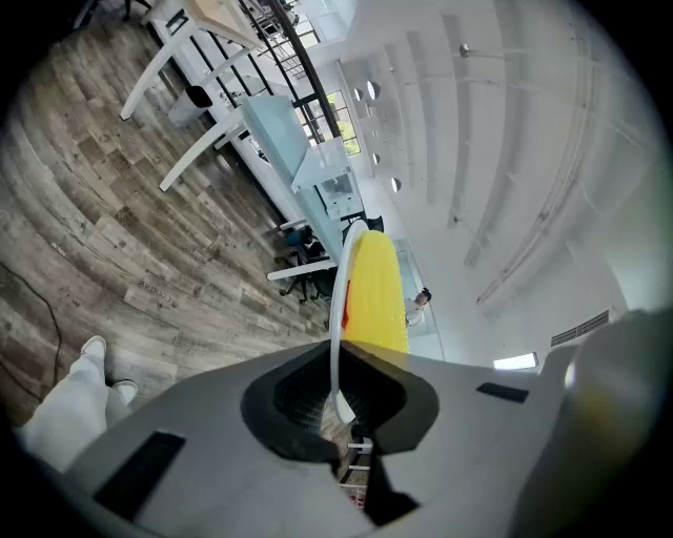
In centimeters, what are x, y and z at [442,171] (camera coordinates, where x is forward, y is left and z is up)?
(376.2, -316.9, 278.8)

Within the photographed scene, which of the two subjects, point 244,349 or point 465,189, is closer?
point 244,349

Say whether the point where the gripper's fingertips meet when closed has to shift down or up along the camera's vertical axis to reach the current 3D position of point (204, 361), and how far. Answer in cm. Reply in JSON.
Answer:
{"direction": "down", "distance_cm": 52.0}

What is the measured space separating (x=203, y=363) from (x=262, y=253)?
1.041 metres

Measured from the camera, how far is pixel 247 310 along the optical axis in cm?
114.7

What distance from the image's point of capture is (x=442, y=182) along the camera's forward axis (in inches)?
156.06

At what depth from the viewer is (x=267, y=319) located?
1.335 m

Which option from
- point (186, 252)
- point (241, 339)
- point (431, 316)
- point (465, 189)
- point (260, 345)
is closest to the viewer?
point (186, 252)

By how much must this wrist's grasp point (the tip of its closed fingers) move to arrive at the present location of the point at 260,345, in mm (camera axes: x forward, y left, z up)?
(1065, 627, -608)

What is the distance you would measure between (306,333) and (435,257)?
4533mm

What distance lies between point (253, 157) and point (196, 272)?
4.328ft

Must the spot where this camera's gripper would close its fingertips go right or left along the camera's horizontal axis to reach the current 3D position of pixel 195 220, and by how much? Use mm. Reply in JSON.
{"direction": "left", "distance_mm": 935}

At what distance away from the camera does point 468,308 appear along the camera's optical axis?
3.468 metres

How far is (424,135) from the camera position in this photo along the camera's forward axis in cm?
349.1

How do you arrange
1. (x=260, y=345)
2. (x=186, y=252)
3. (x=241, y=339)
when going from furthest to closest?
(x=260, y=345), (x=241, y=339), (x=186, y=252)

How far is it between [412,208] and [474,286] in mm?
3651

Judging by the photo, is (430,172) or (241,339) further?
(430,172)

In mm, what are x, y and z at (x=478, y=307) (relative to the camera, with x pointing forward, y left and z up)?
(3289, -3818, -1099)

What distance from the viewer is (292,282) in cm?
188.0

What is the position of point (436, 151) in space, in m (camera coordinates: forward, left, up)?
(3.548, -2.961, 3.319)

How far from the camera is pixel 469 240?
3.486 meters

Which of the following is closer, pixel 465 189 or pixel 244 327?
pixel 244 327

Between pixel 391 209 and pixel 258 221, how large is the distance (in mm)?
5689

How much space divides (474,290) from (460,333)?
1.218 metres

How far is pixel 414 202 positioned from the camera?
18.599ft

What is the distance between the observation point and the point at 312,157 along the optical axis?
77.5 centimetres

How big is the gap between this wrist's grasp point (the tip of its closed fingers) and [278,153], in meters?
0.720
